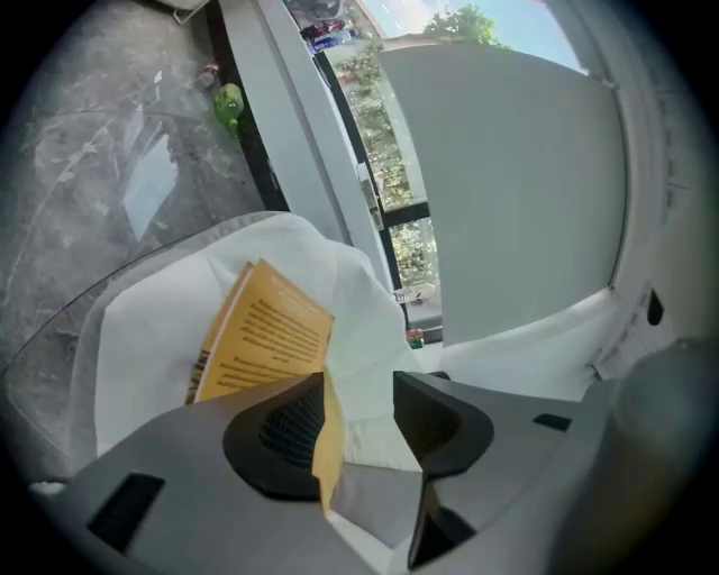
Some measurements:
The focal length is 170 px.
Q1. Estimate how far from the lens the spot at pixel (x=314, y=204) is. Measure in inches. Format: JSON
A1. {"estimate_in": 23.3}

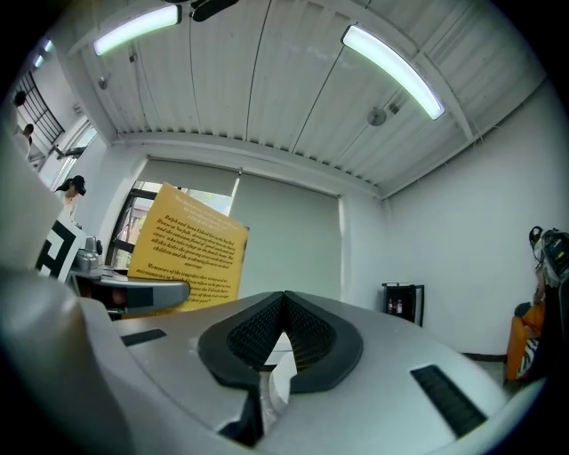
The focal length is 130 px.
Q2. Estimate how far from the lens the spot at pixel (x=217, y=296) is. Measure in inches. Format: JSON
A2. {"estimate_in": 6.1}

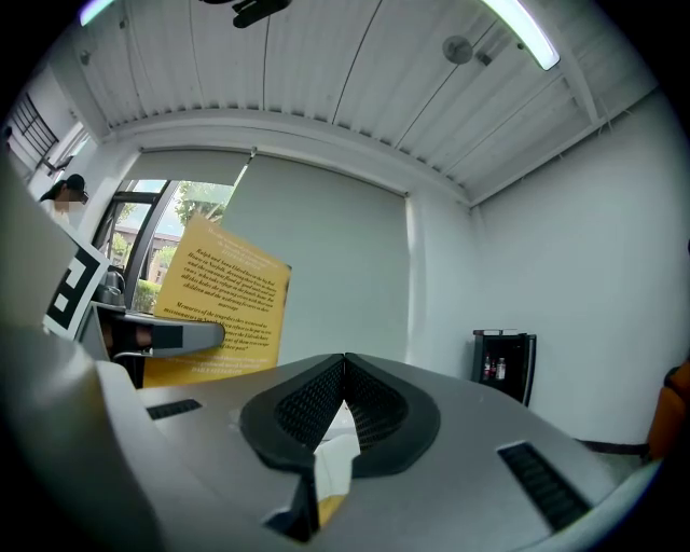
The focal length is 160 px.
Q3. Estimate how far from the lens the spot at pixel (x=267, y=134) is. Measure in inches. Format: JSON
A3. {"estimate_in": 49.8}

